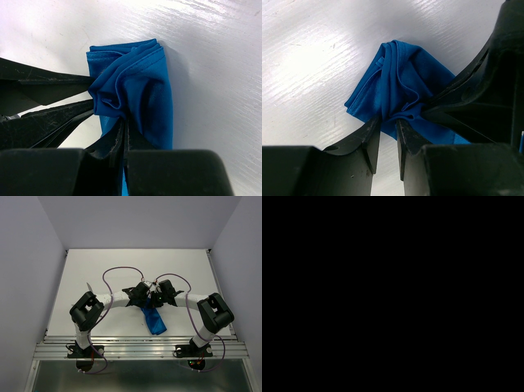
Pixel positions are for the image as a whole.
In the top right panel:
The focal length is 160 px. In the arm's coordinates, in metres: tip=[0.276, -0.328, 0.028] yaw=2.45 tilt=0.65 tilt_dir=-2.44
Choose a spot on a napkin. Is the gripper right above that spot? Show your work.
Napkin: pixel (397, 82)
Where the gripper would land: (387, 117)
Offset right in the picture ≈ 0.008 m
Offset up in the picture ≈ 0.035 m
Picture right, in the arm's axes = (cos(yaw), sin(yaw)) = (cos(2.45), sin(2.45)) = (-0.770, 0.638)
Picture up, in the arm's axes = (-sin(yaw), cos(yaw)) = (-0.638, -0.770)
Move = offset right · picture right + offset up · picture up = 0.008 · (-0.770, 0.638) + 0.035 · (-0.638, -0.770) = (-0.028, -0.022) m
Goal = tip + move = (0.276, -0.328) + (-0.028, -0.022) = (0.248, -0.350) m
Distance to move = √((-0.028)² + (-0.022)²) = 0.036 m
Lined up (within 0.02 m)? 0.036 ≥ 0.02, so no
